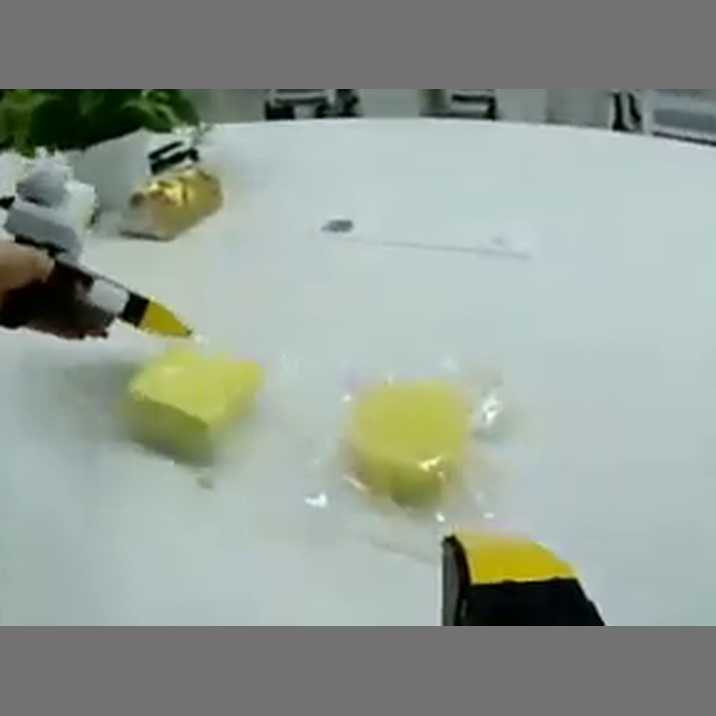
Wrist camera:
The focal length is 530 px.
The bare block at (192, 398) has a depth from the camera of 36.7 cm.
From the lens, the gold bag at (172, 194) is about 68.6 cm away.
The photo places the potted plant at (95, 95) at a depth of 66.8 cm.
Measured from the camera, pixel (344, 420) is 40.1 cm away.
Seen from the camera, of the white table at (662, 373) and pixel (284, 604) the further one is the white table at (662, 373).
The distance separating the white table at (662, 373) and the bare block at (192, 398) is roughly 39.2 cm.
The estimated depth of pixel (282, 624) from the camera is 27.1 cm.
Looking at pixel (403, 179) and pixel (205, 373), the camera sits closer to pixel (205, 373).
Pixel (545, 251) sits 57.9 cm from the camera.
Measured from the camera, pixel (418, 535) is 31.6 cm away.
